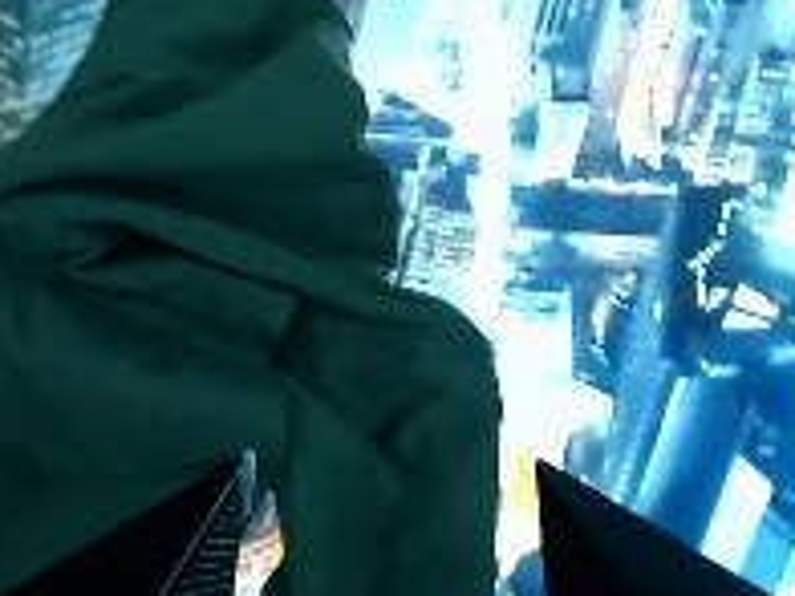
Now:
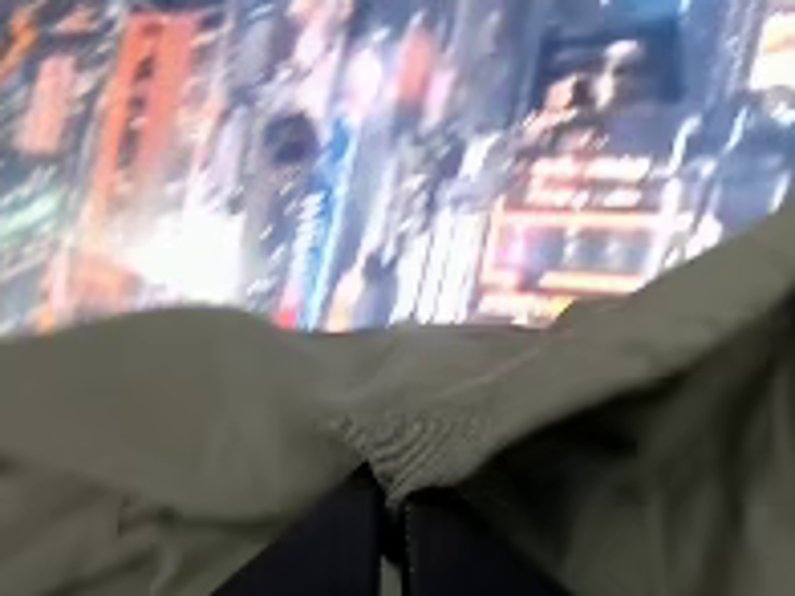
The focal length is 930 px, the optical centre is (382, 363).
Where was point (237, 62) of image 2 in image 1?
out of view
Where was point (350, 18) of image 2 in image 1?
out of view
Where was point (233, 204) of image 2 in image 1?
out of view
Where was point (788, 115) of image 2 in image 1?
out of view
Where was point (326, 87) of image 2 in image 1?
out of view
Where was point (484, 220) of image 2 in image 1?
out of view
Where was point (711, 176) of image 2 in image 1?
out of view
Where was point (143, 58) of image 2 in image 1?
out of view
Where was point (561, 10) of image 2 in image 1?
out of view
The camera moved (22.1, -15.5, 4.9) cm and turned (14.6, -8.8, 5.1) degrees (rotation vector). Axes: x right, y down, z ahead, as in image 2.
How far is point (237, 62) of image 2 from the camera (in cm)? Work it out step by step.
In image 1: out of view, so can't triangulate
Depth by eye ≈ 45.1 cm
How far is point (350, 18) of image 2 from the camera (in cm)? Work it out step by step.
In image 1: out of view, so can't triangulate
Depth by eye ≈ 41.6 cm
